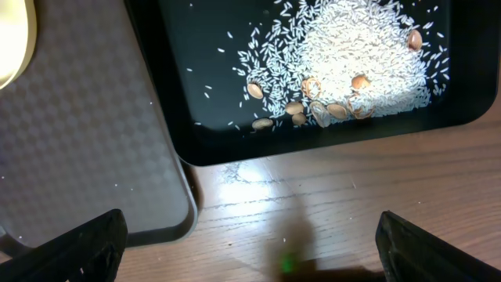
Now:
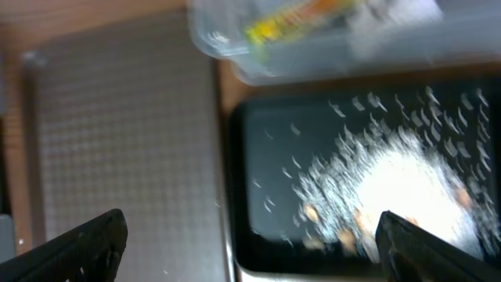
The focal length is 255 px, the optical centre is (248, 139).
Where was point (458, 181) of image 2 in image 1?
[410, 20]
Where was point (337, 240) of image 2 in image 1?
[284, 112]
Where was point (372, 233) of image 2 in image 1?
[320, 98]
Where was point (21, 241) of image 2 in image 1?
out of view
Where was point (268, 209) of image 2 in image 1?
[206, 95]
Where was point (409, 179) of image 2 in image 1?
[356, 27]
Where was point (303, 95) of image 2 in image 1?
out of view
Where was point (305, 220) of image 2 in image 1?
[248, 98]
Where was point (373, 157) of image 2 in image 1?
[313, 6]
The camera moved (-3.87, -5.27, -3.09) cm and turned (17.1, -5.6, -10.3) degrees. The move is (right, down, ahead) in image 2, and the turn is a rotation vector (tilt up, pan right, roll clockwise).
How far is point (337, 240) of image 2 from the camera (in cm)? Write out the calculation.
Same point in image 1: (284, 112)
Lens distortion: small
Corrected for the turn = (284, 112) rotated by (-17.1, 5.6, 10.3) degrees = (308, 198)
Parallax in y = 198 − 240 = -42 px
Pixels from centre = 198 − 139 = 59 px
Depth = (focal length × move down − pixels from centre × move ahead) / parallax = (255 × (-5.27) − 59 × (-3.09)) / (-42) = (-1343.85 − (-182.31)) / (-42) = -1161.54 / (-42) = 27.7 cm
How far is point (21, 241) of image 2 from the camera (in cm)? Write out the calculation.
Same point in image 1: out of view, so can't triangulate
Depth by eye ≈ 38.2 cm
